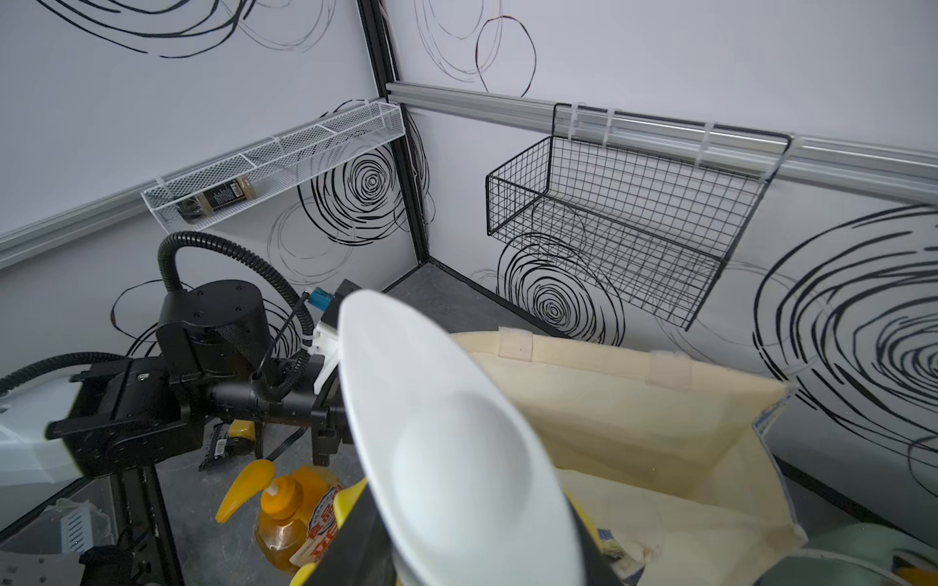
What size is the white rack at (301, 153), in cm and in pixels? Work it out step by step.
Physical size ≈ 44.3 cm
Opposite edges: (153, 214), (402, 121)
Apparent size = √((402 - 153)² + (214 - 121)²) = 266 px
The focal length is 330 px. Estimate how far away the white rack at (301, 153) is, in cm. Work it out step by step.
Distance = focal length × physical size / apparent size = 330 × 44.3 / 266 = 55.0 cm
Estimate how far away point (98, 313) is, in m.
0.54
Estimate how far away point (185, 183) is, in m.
0.51
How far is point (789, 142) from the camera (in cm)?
31.0
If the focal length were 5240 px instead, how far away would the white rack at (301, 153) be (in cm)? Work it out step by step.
Distance = focal length × physical size / apparent size = 5240 × 44.3 / 266 = 872.7 cm
